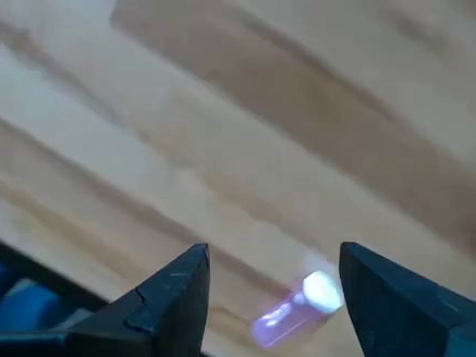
### left/right + up/down from the gripper's centerline to the pink bottle at pixel [316, 300]
No need to be exact. Use a full sentence.
In the wrist camera view, aligning the jaws with the pink bottle at pixel [316, 300] takes a move of 4 centimetres right and 10 centimetres down.

### How far forward, along the gripper's axis, is the pink bottle at pixel [316, 300] from the tips of the jaws? No need to be exact. Use a full sentence.
Depth-wise, along the approach, the pink bottle at pixel [316, 300] lies in front of the fingers by 10 centimetres.

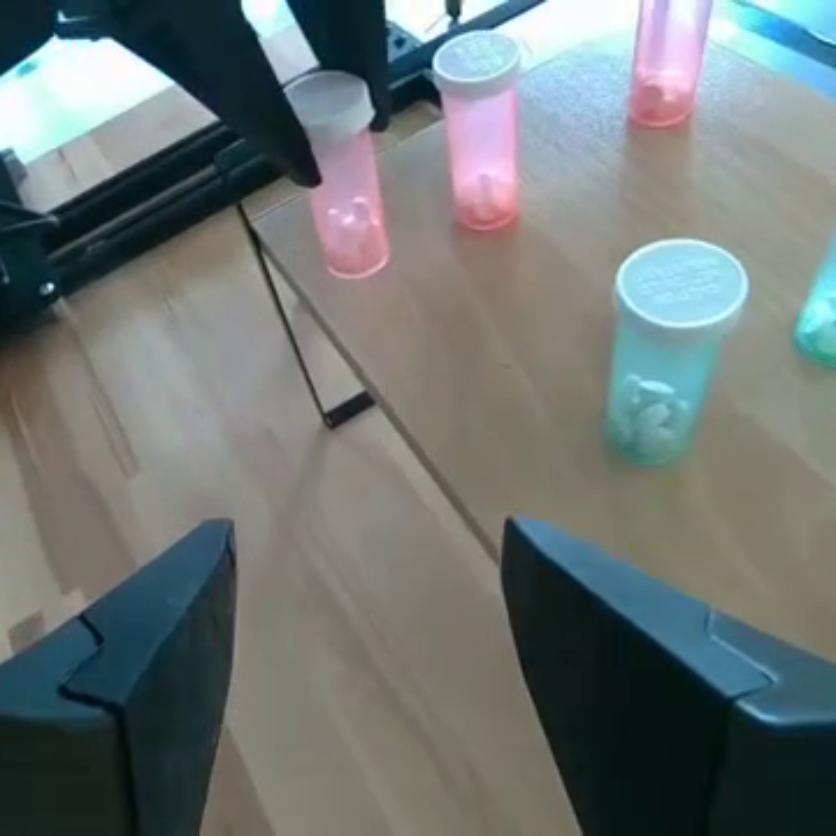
### left/right + up/down from the gripper's centerline to the white cap at pixel [477, 59]
No need to be exact. Use a full sentence.
In the wrist camera view, aligning the jaws with the white cap at pixel [477, 59] takes a move of 4 centimetres right and 8 centimetres up.

### How far forward, along the gripper's axis, is the white cap at pixel [477, 59] from the tips of the jaws? No need to be exact. Use a full sentence.
Depth-wise, along the approach, the white cap at pixel [477, 59] lies in front of the fingers by 16 centimetres.

